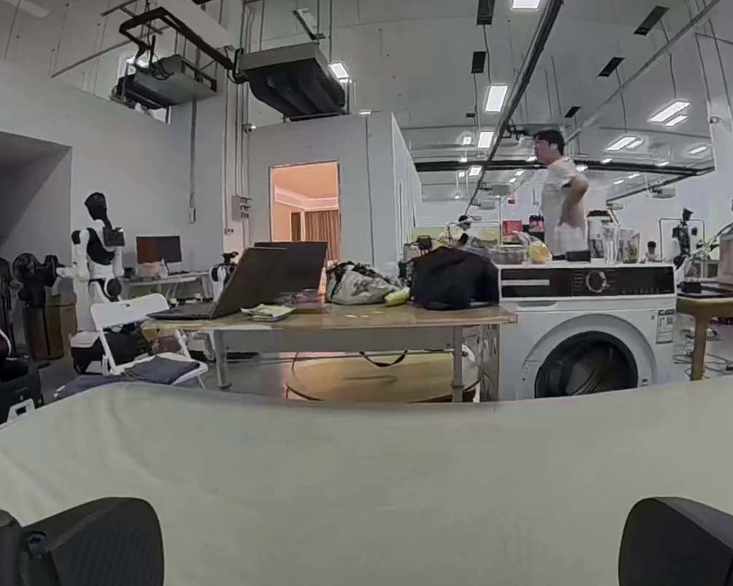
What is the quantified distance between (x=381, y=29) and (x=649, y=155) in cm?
577.1

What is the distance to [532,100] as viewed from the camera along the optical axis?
7.414 m

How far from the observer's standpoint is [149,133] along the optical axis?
507.8 centimetres

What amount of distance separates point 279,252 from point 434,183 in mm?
6835

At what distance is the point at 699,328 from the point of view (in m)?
1.079

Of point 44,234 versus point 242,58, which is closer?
point 44,234

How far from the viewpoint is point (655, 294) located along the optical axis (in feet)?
3.491

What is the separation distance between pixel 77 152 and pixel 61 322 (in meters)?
1.934

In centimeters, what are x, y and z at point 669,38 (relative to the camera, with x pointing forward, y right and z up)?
(519.4, 534.8, 461.3)

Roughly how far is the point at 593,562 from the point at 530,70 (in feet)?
21.586

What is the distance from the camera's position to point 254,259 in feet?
3.643

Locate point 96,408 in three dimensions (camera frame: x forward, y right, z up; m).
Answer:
(0.781, -0.603, -0.252)

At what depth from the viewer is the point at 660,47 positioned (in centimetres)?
559.7

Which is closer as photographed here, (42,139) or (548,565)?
(548,565)

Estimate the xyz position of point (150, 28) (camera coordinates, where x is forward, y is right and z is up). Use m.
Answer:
(4.078, -2.725, 3.282)

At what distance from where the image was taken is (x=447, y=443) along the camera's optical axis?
0.659 m

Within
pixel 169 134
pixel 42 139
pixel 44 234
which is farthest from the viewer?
pixel 169 134

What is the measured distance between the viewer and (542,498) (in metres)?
0.453

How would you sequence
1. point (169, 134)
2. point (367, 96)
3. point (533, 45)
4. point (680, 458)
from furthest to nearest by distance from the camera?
point (367, 96) > point (169, 134) > point (533, 45) > point (680, 458)

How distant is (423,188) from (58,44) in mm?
6734

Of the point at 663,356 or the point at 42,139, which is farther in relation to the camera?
the point at 42,139

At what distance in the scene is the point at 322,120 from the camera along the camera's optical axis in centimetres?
608.6

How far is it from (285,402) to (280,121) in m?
6.365
